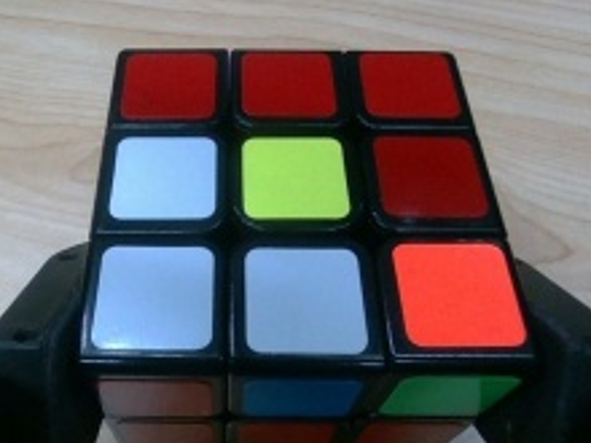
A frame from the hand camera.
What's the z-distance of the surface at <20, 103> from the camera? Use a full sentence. The range from the camera to the surface at <20, 103> is 0.172 metres.
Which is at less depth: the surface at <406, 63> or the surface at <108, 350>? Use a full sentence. Looking at the surface at <406, 63> and the surface at <108, 350>, the camera sits closer to the surface at <108, 350>.
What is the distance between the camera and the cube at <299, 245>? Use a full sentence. The distance between the lens and the cube at <299, 245> is 0.070 metres.
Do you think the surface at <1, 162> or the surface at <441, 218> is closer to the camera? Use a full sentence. The nearer to the camera, of the surface at <1, 162> and the surface at <441, 218>, is the surface at <441, 218>.
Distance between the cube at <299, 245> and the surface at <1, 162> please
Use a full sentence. The Euclidean distance from the cube at <299, 245> to the surface at <1, 162> measures 0.125 metres.
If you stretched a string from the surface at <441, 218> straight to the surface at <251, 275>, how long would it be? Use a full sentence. Measured point to point, the surface at <441, 218> and the surface at <251, 275> are 0.025 metres apart.
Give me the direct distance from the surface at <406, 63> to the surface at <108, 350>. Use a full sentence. The surface at <406, 63> and the surface at <108, 350> sit about 0.058 metres from each other.
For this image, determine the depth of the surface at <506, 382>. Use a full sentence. The camera sees the surface at <506, 382> at a depth of 0.068 metres.
